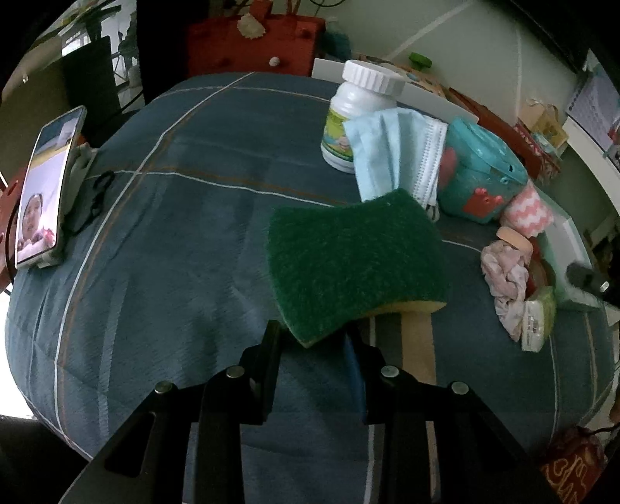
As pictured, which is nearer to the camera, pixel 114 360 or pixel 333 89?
pixel 114 360

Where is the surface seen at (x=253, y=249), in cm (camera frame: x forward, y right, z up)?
(14.7, -3.5, 1.0)

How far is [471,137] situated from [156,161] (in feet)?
0.902

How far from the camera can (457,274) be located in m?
0.165

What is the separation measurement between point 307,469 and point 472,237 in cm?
23.2

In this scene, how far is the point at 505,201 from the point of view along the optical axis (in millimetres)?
168

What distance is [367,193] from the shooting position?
0.158m

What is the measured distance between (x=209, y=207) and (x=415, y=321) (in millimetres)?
160

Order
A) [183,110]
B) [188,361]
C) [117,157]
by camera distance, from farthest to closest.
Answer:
[183,110] → [117,157] → [188,361]

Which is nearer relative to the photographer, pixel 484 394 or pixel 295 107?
pixel 484 394

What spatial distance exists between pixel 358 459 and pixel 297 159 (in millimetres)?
228

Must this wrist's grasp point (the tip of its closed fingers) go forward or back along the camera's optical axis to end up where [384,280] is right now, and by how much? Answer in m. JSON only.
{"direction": "back", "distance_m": 0.019}

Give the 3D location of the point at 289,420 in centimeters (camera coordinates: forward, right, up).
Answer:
(10.1, -1.0, -7.8)

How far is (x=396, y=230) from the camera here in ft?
0.407

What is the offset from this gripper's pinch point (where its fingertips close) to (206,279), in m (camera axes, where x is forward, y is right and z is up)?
(0.000, -0.060, 0.027)

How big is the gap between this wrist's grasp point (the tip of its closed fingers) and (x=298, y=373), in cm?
2.7

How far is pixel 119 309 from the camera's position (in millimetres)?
108

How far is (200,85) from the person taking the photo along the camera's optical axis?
0.885 feet

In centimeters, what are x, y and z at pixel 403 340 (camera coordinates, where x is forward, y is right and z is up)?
(13.2, 5.7, -4.5)

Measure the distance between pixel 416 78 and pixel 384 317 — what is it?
2.063 feet

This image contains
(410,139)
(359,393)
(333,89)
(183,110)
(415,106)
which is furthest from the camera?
(415,106)

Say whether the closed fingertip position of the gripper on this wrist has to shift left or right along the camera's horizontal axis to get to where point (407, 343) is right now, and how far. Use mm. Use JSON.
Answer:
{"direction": "right", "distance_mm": 61}

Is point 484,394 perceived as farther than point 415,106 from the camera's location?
No

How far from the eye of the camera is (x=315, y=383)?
0.373 ft

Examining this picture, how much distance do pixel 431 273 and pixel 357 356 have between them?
63 mm

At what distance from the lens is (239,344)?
0.117 metres

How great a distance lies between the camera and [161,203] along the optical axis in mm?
149
